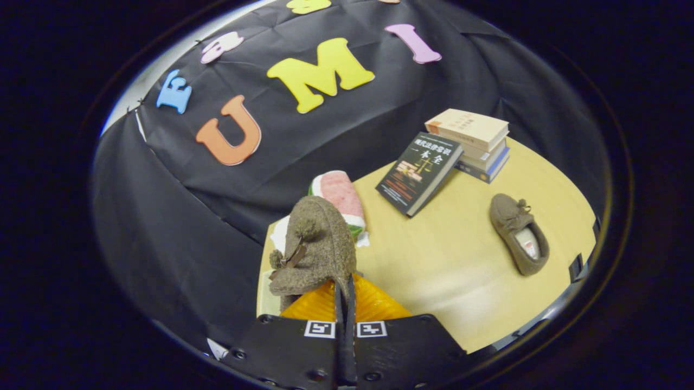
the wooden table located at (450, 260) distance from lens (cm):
32.0
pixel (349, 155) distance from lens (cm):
74.2
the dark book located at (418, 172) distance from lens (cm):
47.4
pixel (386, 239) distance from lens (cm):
46.3
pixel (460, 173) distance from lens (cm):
49.3
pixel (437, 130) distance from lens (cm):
51.7
